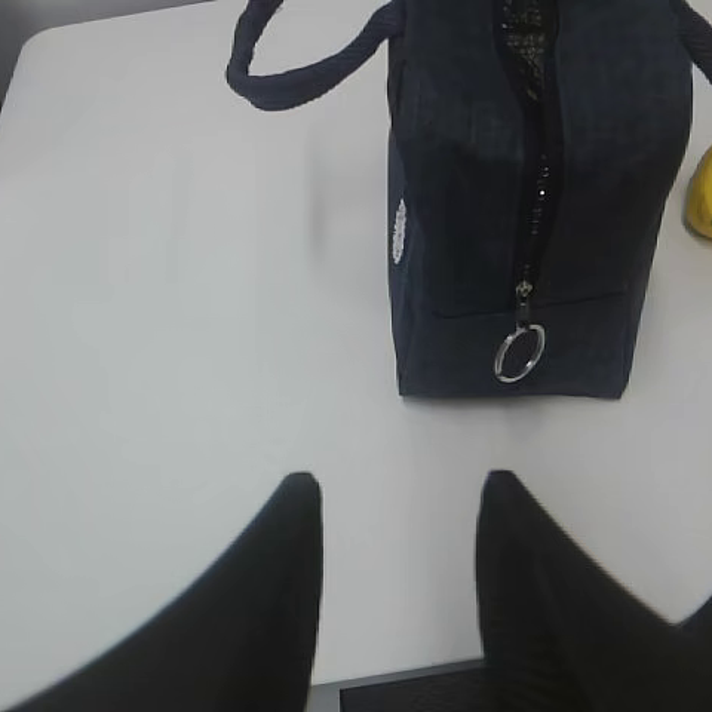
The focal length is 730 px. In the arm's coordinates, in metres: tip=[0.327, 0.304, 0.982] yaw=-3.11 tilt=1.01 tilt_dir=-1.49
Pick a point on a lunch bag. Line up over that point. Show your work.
Lunch bag: at (540, 193)
Spot straight below the gripper: below the image
Gap right in the image ≈ 0.050 m
Gap up in the image ≈ 0.169 m
Image right, in the arm's axes = (cos(yaw), sin(yaw)) = (cos(-3.11), sin(-3.11)) = (-1.000, -0.032)
Image up, in the arm's axes = (-sin(yaw), cos(yaw)) = (0.032, -1.000)
Move = gap right × image right + gap up × image up = 0.050 × (-1.000, -0.032) + 0.169 × (0.032, -1.000) = (-0.045, -0.171) m
Goal = tip + move = (0.327, 0.304) + (-0.045, -0.171) = (0.282, 0.133) m
Distance to move = √((-0.045)² + (-0.171)²) = 0.177 m
Already lined up (within 0.02 m)? 0.177 ≥ 0.02, so no
